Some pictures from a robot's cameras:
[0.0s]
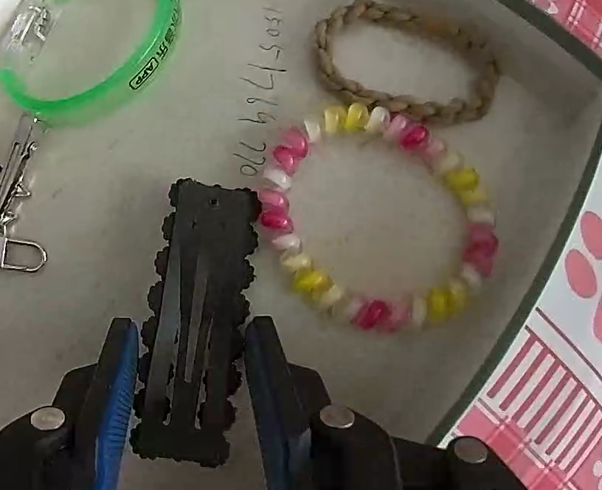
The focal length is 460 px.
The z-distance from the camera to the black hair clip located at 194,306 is 4.9 inches.
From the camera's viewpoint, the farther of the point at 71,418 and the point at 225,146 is the point at 225,146.
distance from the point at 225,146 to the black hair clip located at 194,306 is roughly 2.0 inches
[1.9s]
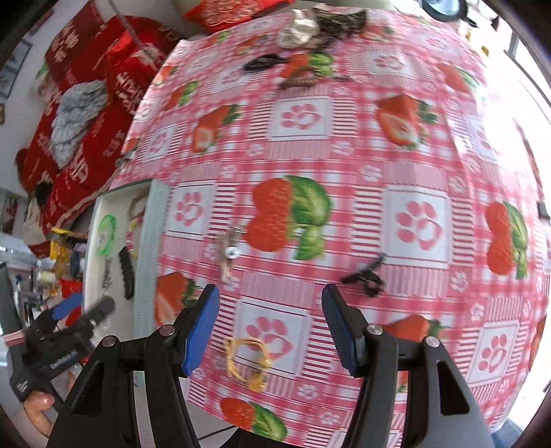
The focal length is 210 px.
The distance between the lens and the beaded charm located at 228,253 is 8.2 inches.
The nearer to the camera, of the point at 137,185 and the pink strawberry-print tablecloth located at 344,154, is the pink strawberry-print tablecloth located at 344,154.
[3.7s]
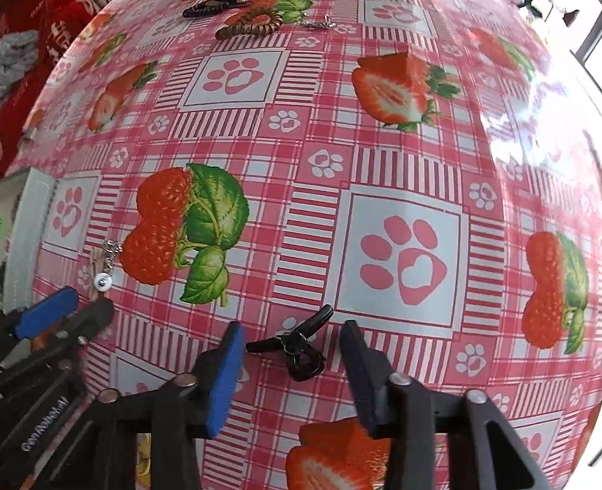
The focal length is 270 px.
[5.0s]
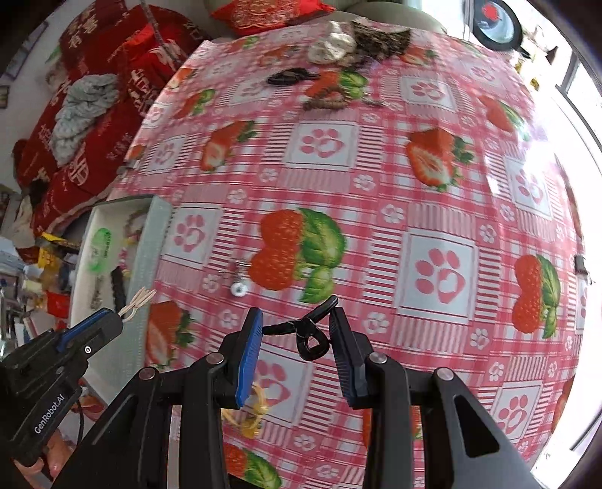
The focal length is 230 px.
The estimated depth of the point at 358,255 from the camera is 7.4 inches.
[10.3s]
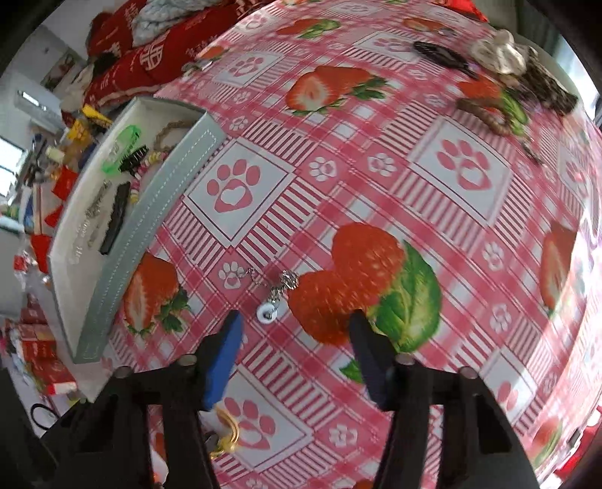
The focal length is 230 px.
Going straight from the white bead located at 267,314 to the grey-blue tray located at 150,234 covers 5.0 inches.
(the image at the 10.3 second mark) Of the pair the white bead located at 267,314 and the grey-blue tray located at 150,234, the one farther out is the grey-blue tray.
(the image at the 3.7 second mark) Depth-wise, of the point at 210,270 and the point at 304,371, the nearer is the point at 304,371.
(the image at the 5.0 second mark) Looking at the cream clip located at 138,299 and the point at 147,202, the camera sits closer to the cream clip located at 138,299.
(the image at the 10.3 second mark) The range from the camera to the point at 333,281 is 5.3 inches.
